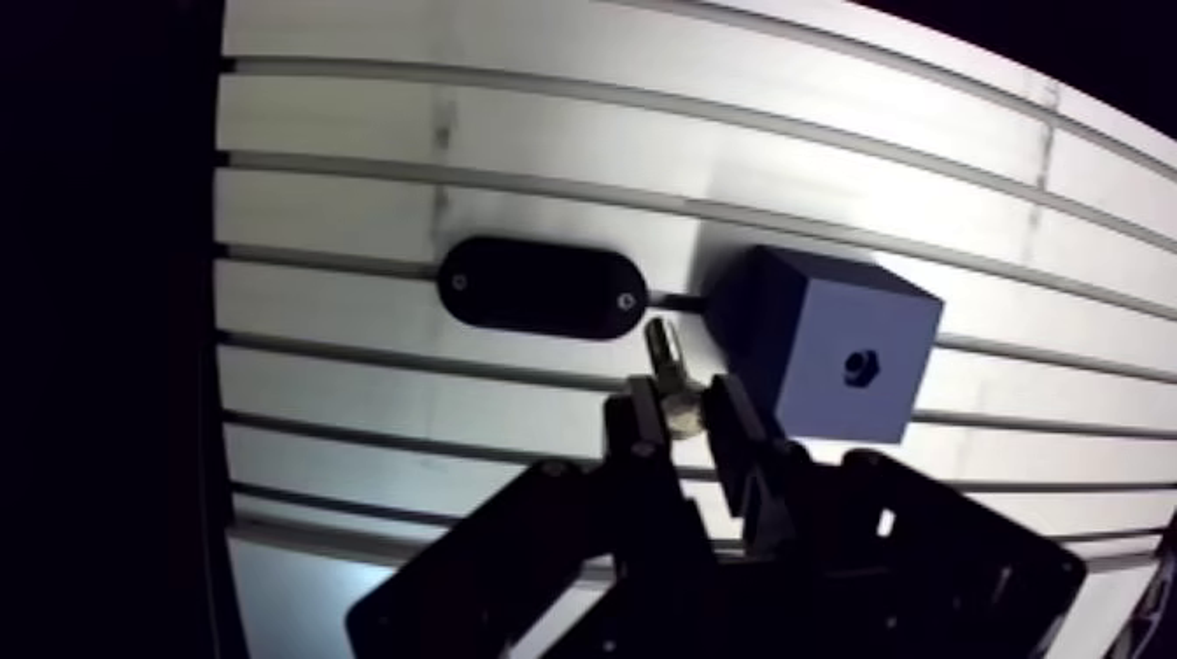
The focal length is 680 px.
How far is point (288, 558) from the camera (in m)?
0.377
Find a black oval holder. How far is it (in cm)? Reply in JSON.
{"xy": [542, 288], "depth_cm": 32.6}
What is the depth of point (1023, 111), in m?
0.317
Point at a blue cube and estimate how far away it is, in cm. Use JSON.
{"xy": [831, 342], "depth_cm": 27.8}
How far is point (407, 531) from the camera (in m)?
0.388
